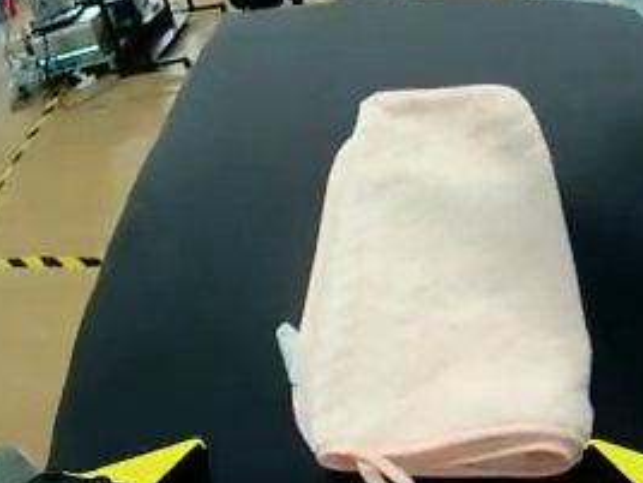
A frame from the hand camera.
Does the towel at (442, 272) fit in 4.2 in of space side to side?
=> no
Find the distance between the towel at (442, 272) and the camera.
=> Looks like 0.342 m.
